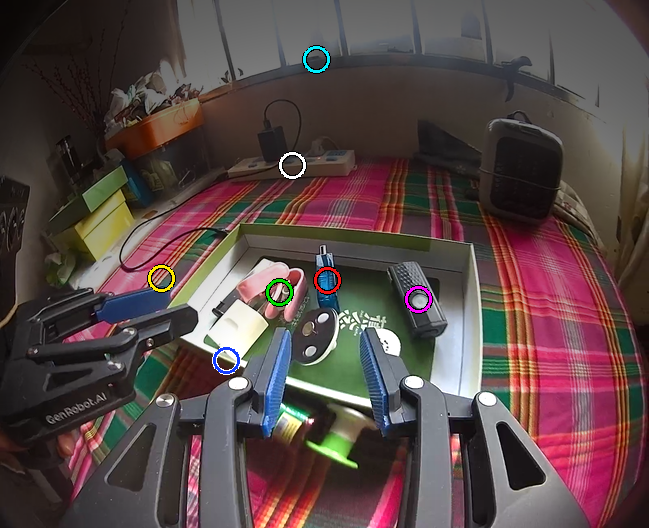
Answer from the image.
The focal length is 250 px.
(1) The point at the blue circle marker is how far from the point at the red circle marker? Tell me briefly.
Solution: Approximately 9.9 cm.
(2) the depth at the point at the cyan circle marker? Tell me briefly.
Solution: Estimated at 36.0 cm.
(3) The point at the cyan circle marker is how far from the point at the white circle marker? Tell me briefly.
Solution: About 23.7 cm, straight-line.
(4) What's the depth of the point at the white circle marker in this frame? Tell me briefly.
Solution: Looks like 41.9 cm.
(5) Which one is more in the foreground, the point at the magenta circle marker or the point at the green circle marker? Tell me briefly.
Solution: The point at the magenta circle marker, it seems.
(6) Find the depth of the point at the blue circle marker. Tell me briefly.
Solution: 14.6 cm from the camera.
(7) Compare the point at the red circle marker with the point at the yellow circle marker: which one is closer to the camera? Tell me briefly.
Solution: The point at the red circle marker is closest.
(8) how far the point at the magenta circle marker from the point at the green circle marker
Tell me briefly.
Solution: That's roughly 11.2 cm.
